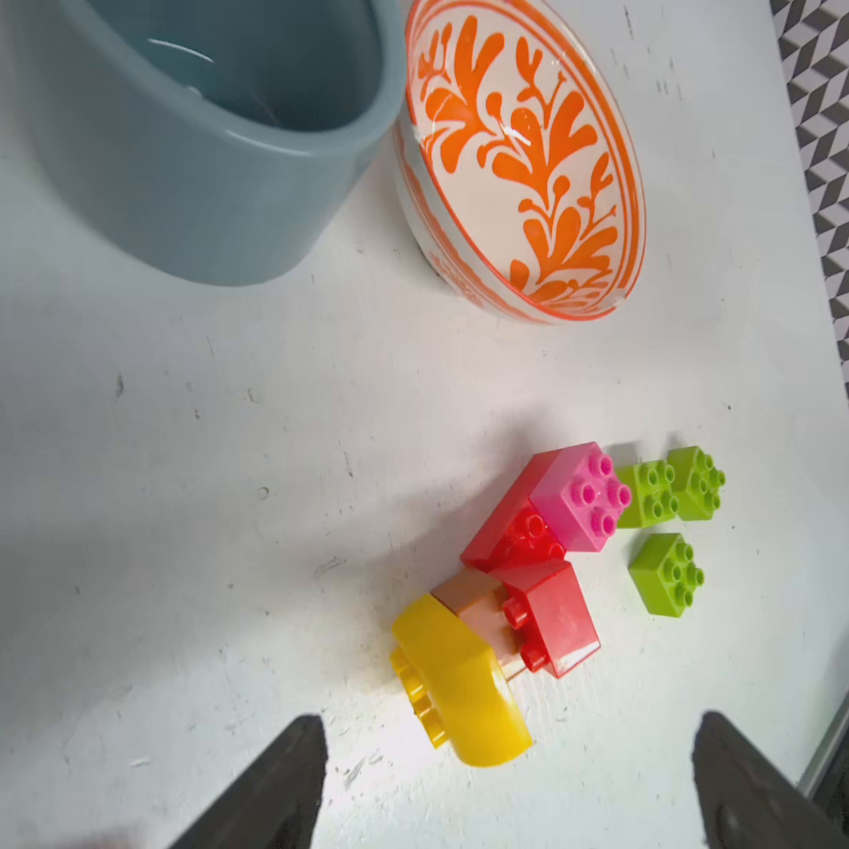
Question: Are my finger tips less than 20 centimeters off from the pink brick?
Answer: yes

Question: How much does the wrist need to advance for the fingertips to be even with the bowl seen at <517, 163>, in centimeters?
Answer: 18.9 centimeters more.

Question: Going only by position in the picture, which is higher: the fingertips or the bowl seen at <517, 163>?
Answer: In the picture, the bowl seen at <517, 163> appears higher than the fingertips.

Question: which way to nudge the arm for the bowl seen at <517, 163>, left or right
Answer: I'd say right.

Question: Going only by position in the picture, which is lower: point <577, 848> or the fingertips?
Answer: Point <577, 848> is lower in the picture.

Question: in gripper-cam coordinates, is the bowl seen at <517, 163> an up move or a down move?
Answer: Shift up, then it points at the bowl seen at <517, 163>.

